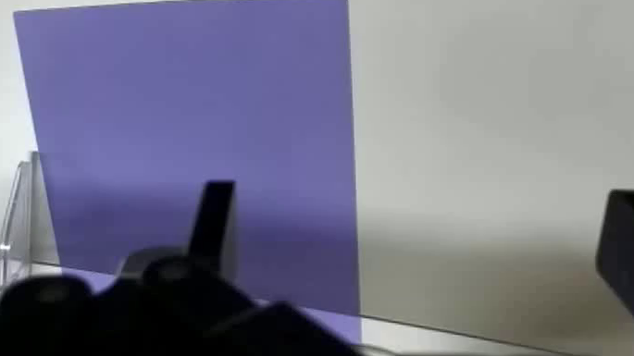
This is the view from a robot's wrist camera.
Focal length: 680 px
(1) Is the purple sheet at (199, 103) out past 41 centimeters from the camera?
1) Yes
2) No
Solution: 1
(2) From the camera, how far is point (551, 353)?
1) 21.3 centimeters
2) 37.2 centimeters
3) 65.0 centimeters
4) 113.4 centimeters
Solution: 3
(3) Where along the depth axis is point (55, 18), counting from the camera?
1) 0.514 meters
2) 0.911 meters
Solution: 1
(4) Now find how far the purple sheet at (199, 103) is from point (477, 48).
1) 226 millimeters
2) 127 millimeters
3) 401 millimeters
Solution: 1
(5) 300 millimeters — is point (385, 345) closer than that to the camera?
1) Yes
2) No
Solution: 2
